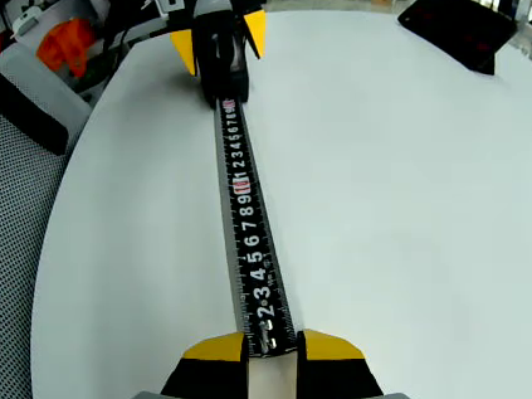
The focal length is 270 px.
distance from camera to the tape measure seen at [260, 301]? About 126 millimeters.
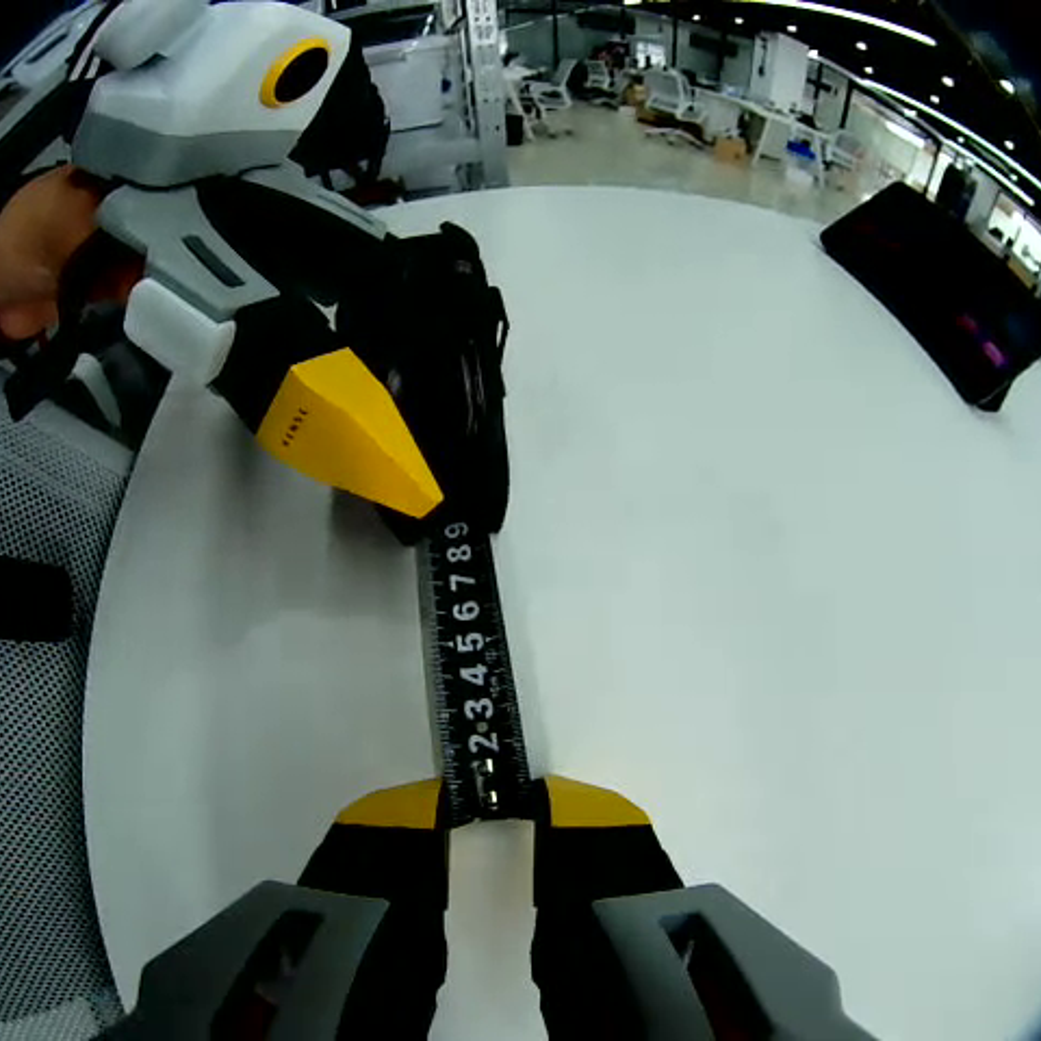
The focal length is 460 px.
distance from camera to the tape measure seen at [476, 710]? About 115 millimeters.
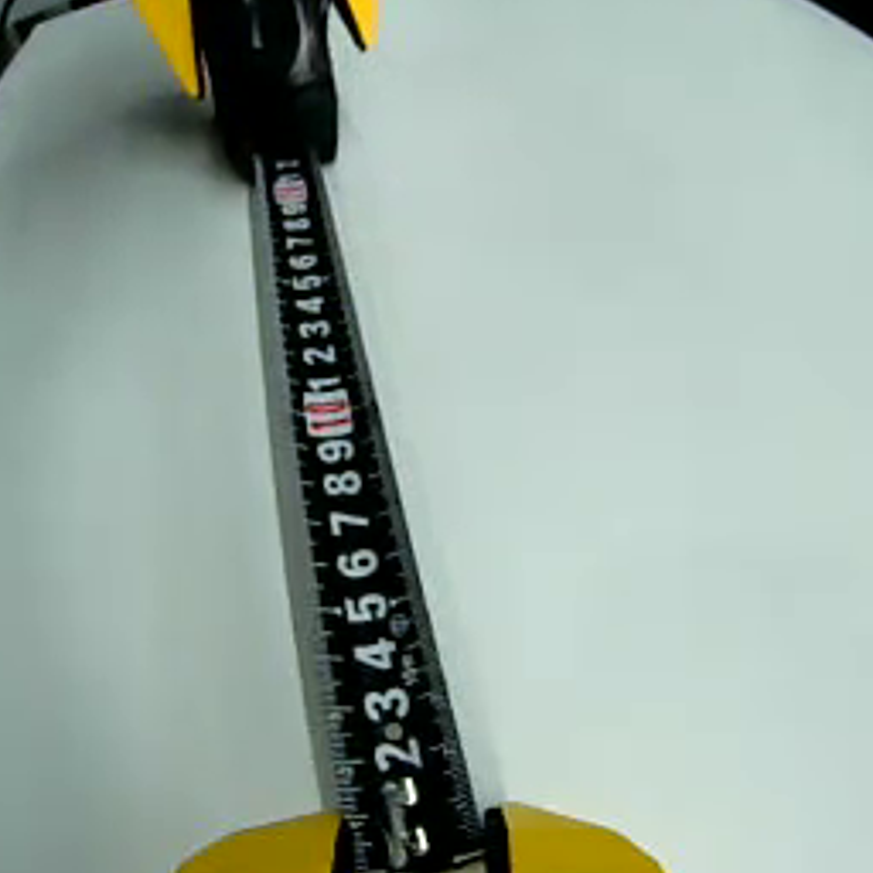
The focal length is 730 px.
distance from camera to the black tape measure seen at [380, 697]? About 131 millimeters.
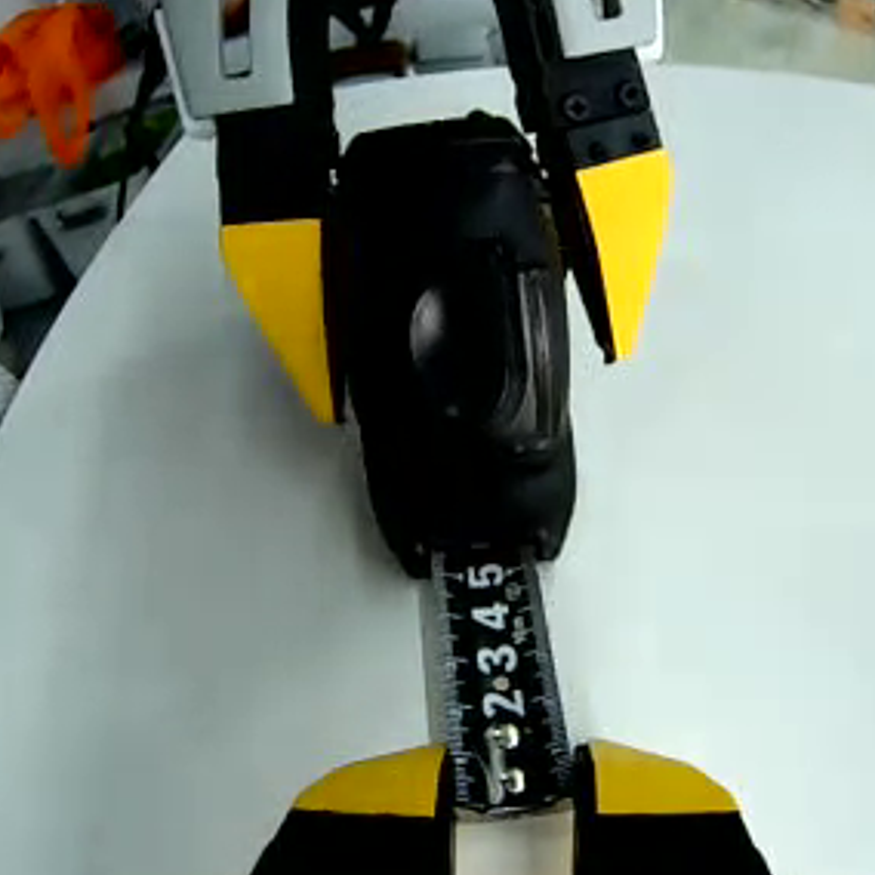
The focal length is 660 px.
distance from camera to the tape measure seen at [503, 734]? About 117 millimeters.
